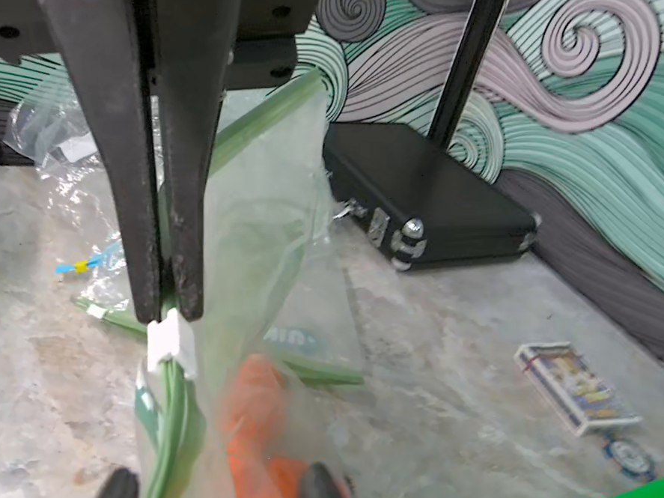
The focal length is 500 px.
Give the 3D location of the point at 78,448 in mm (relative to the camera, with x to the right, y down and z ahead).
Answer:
(-186, 138, 350)

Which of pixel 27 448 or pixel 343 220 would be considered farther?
pixel 343 220

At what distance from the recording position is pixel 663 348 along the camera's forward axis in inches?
27.73

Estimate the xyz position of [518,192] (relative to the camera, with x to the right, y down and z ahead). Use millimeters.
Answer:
(269, -85, 861)

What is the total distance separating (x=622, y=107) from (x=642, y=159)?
6.8 cm

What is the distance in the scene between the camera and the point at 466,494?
446 millimetres

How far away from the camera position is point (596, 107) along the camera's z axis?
0.759 metres

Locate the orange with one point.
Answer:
[252,412]

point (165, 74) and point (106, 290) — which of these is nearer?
point (165, 74)

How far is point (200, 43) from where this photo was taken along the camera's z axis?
10.8 cm

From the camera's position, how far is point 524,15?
0.842 metres

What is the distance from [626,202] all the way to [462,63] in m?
0.334

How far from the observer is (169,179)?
0.382 feet

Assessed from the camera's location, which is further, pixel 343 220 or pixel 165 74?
pixel 343 220

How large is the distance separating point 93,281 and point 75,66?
42.7 cm

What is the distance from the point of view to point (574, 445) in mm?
531

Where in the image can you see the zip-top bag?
[260, 227]

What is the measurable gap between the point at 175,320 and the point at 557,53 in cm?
80.8

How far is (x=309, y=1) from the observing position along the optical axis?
146 mm
